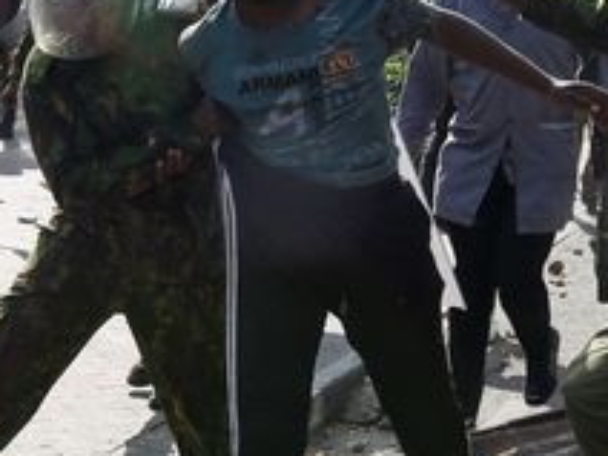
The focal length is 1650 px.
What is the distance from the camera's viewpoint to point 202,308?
4460mm

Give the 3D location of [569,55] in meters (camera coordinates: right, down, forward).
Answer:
(0.97, -0.63, 6.07)

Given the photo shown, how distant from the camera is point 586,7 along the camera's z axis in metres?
3.90

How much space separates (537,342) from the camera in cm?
643

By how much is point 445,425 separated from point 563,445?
4.69ft

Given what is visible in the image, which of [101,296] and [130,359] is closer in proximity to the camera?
[101,296]

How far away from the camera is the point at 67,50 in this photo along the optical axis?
420cm

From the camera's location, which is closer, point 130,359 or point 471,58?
point 471,58

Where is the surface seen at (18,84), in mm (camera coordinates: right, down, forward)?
(-806, -405, 4684)

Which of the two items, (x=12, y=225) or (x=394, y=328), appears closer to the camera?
(x=394, y=328)

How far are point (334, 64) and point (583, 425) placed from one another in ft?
3.32

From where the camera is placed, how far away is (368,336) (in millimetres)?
3962

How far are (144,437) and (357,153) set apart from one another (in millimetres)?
2337

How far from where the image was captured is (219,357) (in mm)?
4518

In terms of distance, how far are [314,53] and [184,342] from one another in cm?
103

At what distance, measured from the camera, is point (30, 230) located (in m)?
10.7

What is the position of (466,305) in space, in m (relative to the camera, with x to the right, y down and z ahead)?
(0.56, 0.27, 5.73)

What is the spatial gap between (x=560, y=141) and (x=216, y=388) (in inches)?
78.8

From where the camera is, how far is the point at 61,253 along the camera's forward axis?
436 cm

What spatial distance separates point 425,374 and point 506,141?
2080 mm

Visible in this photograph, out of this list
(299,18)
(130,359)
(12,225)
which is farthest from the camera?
(12,225)

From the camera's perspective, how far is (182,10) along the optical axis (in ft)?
14.0

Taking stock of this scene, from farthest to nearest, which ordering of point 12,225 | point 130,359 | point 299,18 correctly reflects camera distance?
point 12,225 > point 130,359 > point 299,18
